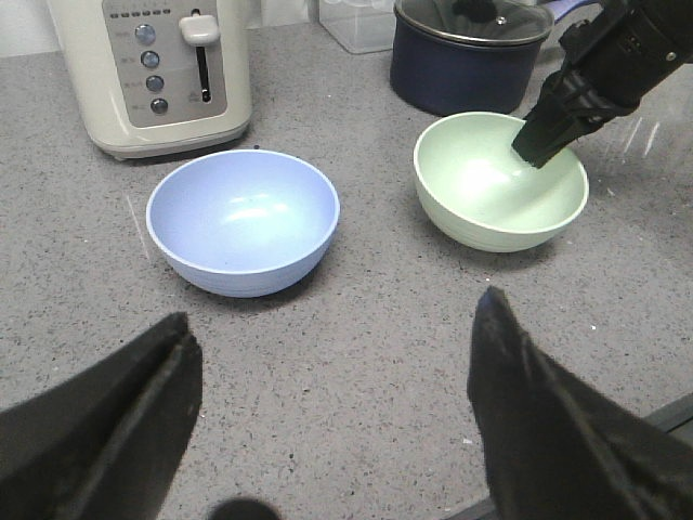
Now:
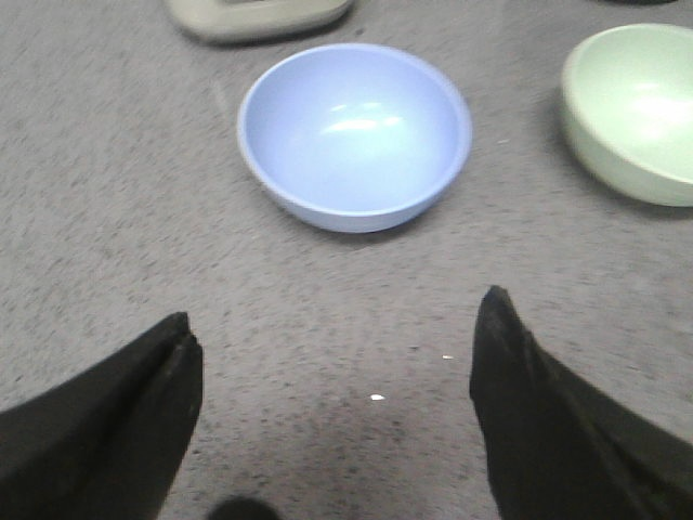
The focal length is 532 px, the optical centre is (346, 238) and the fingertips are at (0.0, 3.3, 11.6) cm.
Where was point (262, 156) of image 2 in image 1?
[167, 239]
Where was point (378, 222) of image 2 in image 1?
[273, 280]
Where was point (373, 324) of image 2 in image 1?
[269, 375]
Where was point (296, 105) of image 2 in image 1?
[198, 199]
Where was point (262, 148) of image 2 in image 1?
[168, 233]
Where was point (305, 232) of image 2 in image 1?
[208, 305]
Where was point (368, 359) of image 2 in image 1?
[265, 404]
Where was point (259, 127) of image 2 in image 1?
[165, 217]
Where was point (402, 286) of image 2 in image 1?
[295, 341]
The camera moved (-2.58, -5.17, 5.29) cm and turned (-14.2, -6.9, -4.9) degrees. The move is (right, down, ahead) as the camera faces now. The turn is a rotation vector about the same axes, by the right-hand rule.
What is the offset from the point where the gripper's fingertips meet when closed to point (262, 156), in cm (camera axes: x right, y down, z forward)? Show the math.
Match in image 1: (167, 239)
Lens distortion: small
Corrected for the turn = (167, 239) rotated by (14.2, 6.9, 4.9) degrees = (238, 94)
Parallax in y = 94 − 156 = -62 px
Pixels from centre = 94 − 238 = -144 px
Depth = (focal length × move down − pixels from centre × move ahead) / parallax = (532 × (-5.17) − (-144) × 5.29) / (-62) = (-2750.44 − (-761.76)) / (-62) = -1988.68 / (-62) = 32.1 cm
Right of the camera = (x − centre x) × depth / focal length = (262 − 346) × 32.1 / 532 = -5.1 cm
Down from the camera = (y − centre y) × depth / focal length = (156 − 238) × 32.1 / 532 = -4.9 cm
From the fingertips = (right, down, depth) − fingertips = (-5.1, -4.9, 32.1) − (0.0, 3.3, 11.6) = (-5.1, -8.2, 20.5) cm
Would the fingertips close on that exact spot? no
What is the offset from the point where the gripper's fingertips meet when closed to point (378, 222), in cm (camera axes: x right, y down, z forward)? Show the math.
Match in image 1: (273, 280)
Lens distortion: small
Corrected for the turn = (273, 280) rotated by (14.2, 6.9, 4.9) degrees = (340, 144)
Parallax in y = 144 − 222 = -78 px
Pixels from centre = 144 − 238 = -94 px
Depth = (focal length × move down − pixels from centre × move ahead) / parallax = (532 × (-5.17) − (-94) × 5.29) / (-78) = (-2750.44 − (-497.26)) / (-78) = -2253.18 / (-78) = 28.9 cm
Right of the camera = (x − centre x) × depth / focal length = (378 − 346) × 28.9 / 532 = 1.7 cm
Down from the camera = (y − centre y) × depth / focal length = (222 − 238) × 28.9 / 532 = -0.9 cm
From the fingertips = (right, down, depth) − fingertips = (1.7, -0.9, 28.9) − (0.0, 3.3, 11.6) = (1.7, -4.2, 17.3) cm
Would the fingertips close on that exact spot? no
